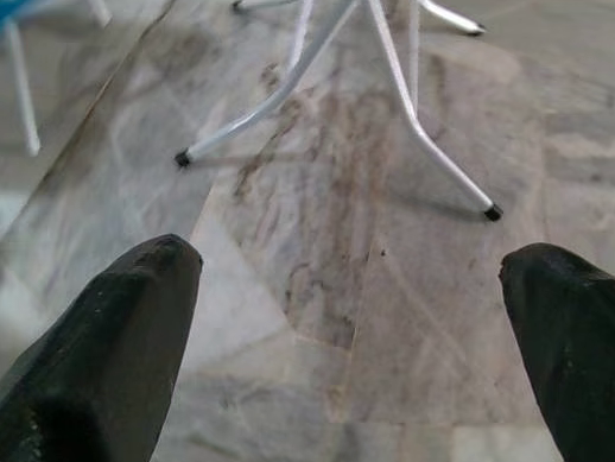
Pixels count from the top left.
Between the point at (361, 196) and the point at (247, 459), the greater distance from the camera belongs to the point at (361, 196).
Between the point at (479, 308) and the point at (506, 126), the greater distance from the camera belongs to the point at (506, 126).
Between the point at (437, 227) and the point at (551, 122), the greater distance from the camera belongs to the point at (551, 122).
